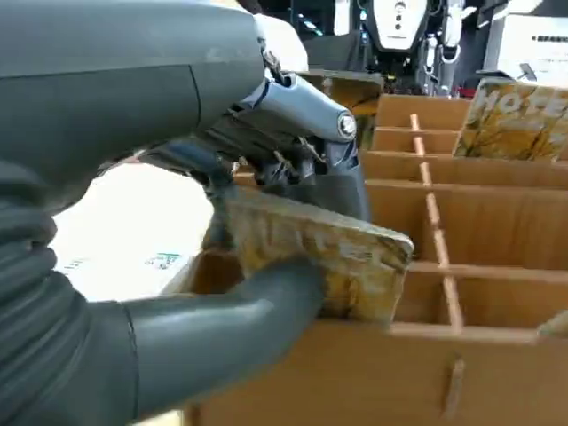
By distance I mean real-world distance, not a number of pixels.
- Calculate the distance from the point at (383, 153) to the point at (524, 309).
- Approximately 9.2 centimetres.
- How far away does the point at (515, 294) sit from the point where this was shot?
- Approximately 13.5 centimetres.
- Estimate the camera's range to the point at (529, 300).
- Approximately 13.5 centimetres.
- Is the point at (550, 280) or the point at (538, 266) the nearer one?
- The point at (550, 280).
